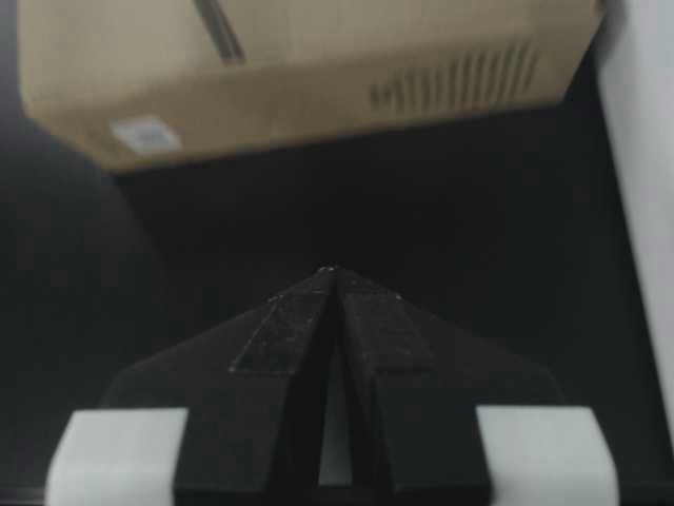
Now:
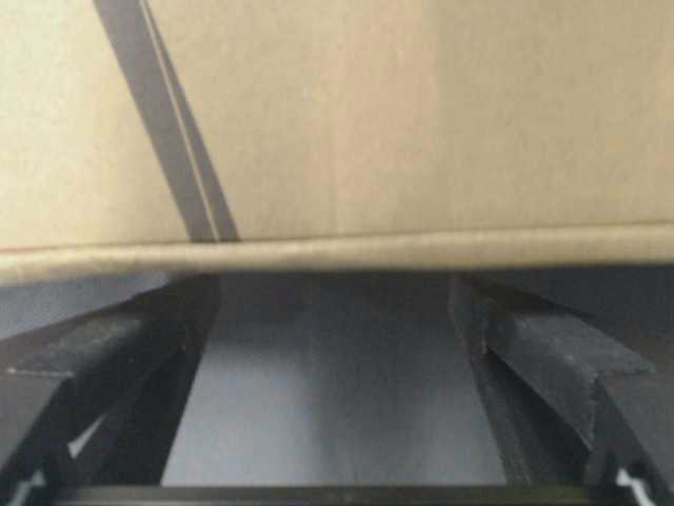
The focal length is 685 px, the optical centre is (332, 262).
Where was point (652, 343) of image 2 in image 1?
on the gripper
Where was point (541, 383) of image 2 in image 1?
on the gripper
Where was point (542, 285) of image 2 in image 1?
[449, 144]
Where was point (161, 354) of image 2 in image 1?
on the gripper
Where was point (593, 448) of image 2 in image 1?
on the gripper
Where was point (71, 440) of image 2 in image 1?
on the gripper
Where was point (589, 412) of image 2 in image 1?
on the gripper
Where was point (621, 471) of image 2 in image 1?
on the gripper
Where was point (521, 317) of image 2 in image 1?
on the gripper
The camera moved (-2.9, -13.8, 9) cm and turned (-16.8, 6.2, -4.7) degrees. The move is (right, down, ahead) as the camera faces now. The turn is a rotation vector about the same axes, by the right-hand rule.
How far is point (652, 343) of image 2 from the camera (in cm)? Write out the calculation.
Same point in image 1: it moves with the camera, so can't triangulate
Estimated depth ≈ 10.1 cm
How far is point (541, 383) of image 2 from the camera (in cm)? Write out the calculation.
Same point in image 1: it moves with the camera, so can't triangulate
Estimated depth ≈ 10.5 cm
